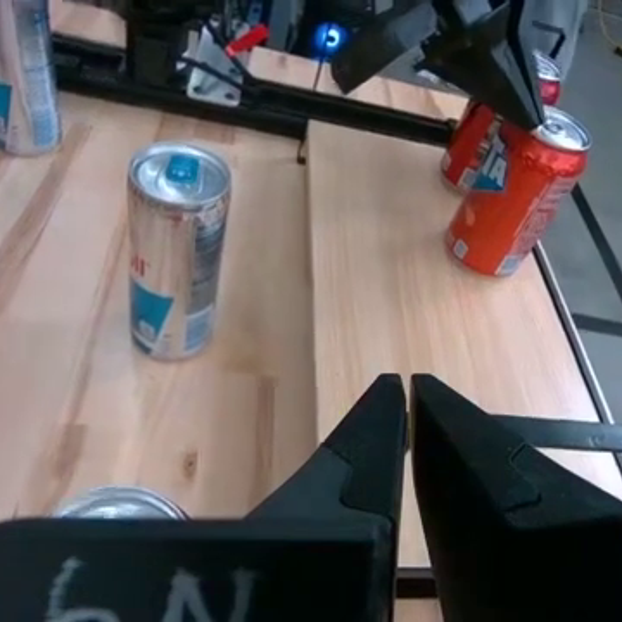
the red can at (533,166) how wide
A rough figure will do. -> about 6 centimeters
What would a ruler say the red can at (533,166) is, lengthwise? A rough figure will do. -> about 13 centimeters
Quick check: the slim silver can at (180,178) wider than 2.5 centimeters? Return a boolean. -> true
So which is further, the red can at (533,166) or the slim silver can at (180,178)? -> the red can
